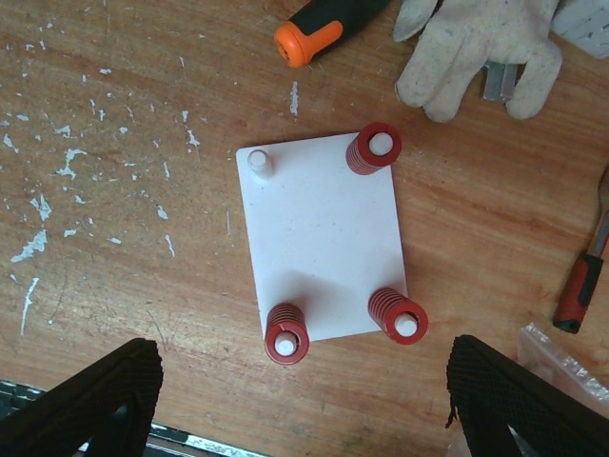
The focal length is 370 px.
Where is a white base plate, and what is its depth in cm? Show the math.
Location: (322, 221)
Endpoints: (310, 140), (338, 336)
Size in pixels = sqrt((338 - 310)^2 + (336 - 140)^2) = 198 px
True size: about 15.7 cm
Depth = focal length * true size / size in pixels = 370 * 15.7 / 198 = 29.3 cm
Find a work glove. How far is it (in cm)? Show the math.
Location: (470, 32)
Endpoints: (409, 60), (560, 60)
Size in pixels = 560 - 409 = 151 px
True size: about 11.2 cm
Depth = focal length * true size / size in pixels = 370 * 11.2 / 151 = 27.4 cm
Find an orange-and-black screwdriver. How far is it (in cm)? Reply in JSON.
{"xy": [326, 23], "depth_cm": 26.7}
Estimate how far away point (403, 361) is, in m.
0.32
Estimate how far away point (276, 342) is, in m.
0.24
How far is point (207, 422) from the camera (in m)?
0.31
